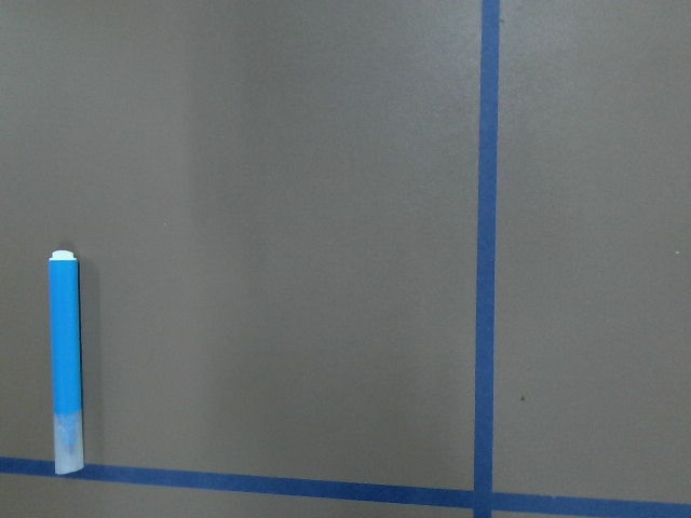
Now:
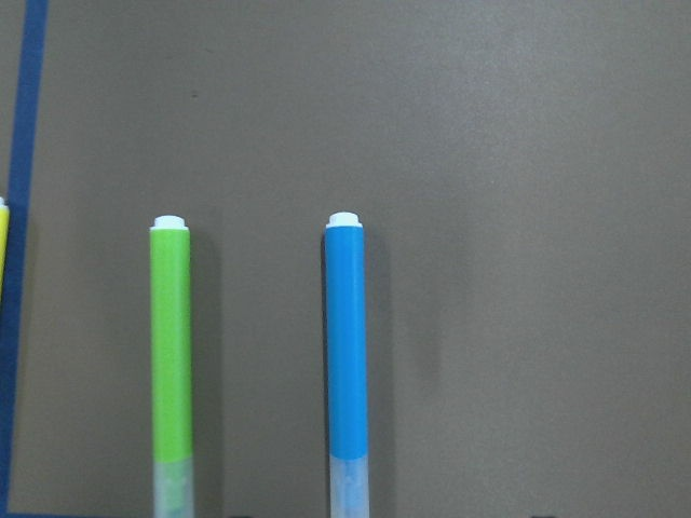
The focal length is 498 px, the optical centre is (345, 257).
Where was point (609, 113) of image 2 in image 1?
[245, 172]
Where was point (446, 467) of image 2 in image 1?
[136, 422]
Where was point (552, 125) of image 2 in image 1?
[206, 183]
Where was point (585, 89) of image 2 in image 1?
[229, 155]
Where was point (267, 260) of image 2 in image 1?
[23, 283]
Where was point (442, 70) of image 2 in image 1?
[133, 148]
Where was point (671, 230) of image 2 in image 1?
[287, 254]
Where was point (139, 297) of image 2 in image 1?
out of view
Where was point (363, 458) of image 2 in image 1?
[72, 414]
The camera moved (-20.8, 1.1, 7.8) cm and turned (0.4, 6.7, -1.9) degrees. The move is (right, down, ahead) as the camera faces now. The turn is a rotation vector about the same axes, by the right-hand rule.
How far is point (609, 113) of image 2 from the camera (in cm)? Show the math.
In image 1: (245, 172)
Lens distortion: small
Without the rotation = (245, 172) rotated by (-0.4, -6.7, 1.9) degrees = (186, 169)
Disparity in x = 186 - 609 = -423 px
Pixels from centre = 186 - 345 = -159 px
Depth = (focal length * move right - pixels from centre * move ahead) / disparity = (498 * (-20.8) - (-159) * 7.8) / (-423) = (-10358.4 - (-1240.2)) / (-423) = -9118.2 / (-423) = 21.6 cm
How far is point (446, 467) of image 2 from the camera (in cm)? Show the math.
In image 1: (136, 422)
Lens distortion: small
Without the rotation = (136, 422) rotated by (-0.4, -6.7, 1.9) degrees = (57, 427)
Disparity in x = 57 - 446 = -389 px
Pixels from centre = 57 - 345 = -288 px
Depth = (focal length * move right - pixels from centre * move ahead) / disparity = (498 * (-20.8) - (-288) * 7.8) / (-389) = (-10358.4 - (-2246.4)) / (-389) = -8112 / (-389) = 20.9 cm
